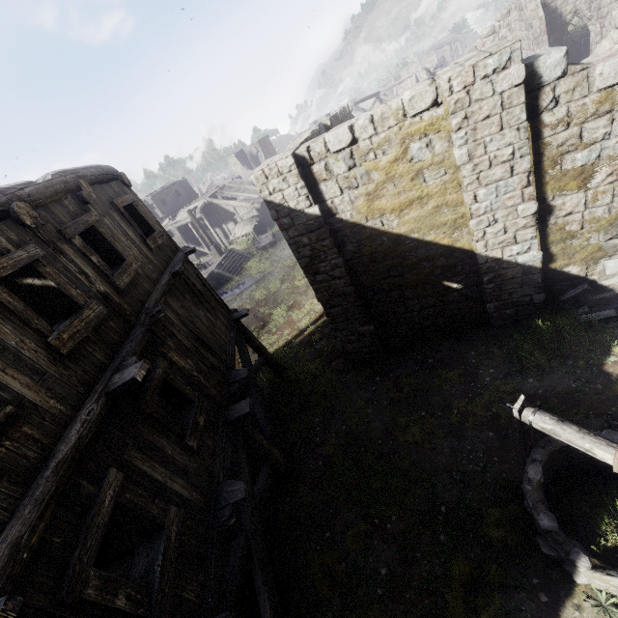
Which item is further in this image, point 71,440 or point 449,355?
point 449,355

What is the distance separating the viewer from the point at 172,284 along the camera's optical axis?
324 inches

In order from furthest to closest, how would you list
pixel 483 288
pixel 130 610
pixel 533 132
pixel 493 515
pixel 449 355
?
pixel 449 355, pixel 483 288, pixel 533 132, pixel 493 515, pixel 130 610

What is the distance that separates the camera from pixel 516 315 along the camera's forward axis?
872cm

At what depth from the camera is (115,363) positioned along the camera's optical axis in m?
4.98

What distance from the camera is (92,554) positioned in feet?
10.8

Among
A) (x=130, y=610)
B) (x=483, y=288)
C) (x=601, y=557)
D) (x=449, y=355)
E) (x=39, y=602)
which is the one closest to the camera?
(x=39, y=602)

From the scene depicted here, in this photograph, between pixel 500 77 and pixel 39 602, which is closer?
pixel 39 602

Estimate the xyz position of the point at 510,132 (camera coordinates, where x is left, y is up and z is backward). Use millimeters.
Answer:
(-4029, 3527, -6184)

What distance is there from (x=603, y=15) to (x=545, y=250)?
21091mm

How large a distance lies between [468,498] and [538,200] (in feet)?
21.9

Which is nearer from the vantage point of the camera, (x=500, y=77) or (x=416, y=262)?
(x=500, y=77)

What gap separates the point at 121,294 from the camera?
6180 mm

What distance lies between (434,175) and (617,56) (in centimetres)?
338

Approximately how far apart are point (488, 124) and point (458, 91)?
35.0 inches

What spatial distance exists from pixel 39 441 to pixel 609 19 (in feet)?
100

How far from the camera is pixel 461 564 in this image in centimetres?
510

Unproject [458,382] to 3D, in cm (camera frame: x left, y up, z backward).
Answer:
(-412, -204, -852)

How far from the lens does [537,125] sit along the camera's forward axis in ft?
20.5

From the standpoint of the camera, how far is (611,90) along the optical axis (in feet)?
18.7

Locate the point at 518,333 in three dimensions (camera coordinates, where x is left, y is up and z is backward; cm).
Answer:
(-573, -67, -847)

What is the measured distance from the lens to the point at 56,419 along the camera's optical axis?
379 centimetres

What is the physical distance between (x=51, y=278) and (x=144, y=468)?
324cm
